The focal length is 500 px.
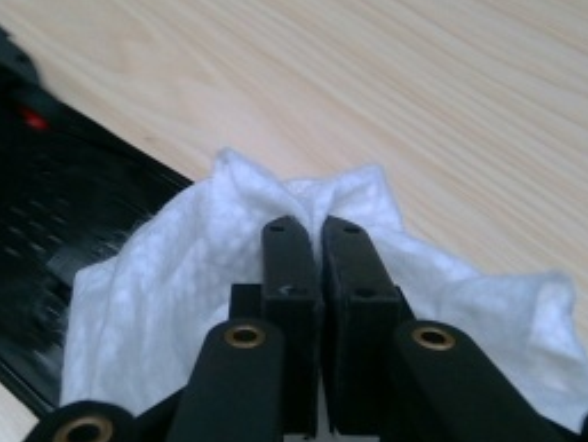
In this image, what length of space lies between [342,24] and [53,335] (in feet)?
0.647

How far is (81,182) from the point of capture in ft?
0.434

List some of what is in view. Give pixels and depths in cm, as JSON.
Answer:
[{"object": "white wipe", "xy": [154, 278], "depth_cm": 9.4}]

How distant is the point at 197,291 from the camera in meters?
0.090

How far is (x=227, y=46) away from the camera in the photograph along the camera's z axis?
0.222m

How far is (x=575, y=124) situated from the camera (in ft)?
0.706

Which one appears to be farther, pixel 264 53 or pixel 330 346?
pixel 264 53

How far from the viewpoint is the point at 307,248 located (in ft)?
0.265

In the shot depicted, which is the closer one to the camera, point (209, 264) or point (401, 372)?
point (401, 372)

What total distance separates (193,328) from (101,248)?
4.2cm

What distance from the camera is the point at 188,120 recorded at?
0.195m

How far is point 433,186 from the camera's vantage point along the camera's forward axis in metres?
0.189

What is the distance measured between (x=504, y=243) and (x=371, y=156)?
0.185ft

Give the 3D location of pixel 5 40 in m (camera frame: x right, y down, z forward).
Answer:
(-0.093, -0.058, 0.153)

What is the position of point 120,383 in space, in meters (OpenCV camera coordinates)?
(-0.031, 0.029, 0.087)

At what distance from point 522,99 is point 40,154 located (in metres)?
0.194

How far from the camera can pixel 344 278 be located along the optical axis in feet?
0.242

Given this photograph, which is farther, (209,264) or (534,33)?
(534,33)
